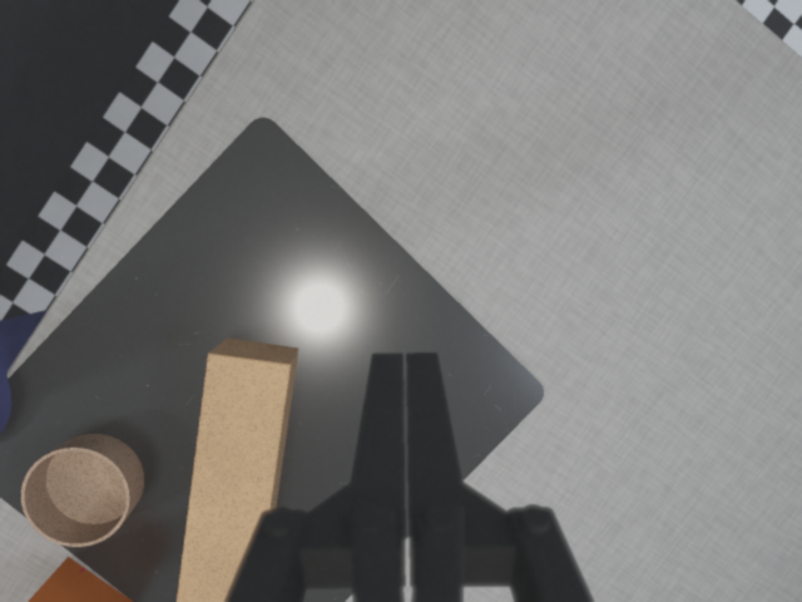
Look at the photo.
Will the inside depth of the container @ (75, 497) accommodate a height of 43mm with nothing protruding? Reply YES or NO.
NO.
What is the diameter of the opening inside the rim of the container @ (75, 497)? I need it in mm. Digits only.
68
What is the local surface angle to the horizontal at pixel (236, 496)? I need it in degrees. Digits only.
0
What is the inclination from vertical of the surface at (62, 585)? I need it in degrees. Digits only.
0
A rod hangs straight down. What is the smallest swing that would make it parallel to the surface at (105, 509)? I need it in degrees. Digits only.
90
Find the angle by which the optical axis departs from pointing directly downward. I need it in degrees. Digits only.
8
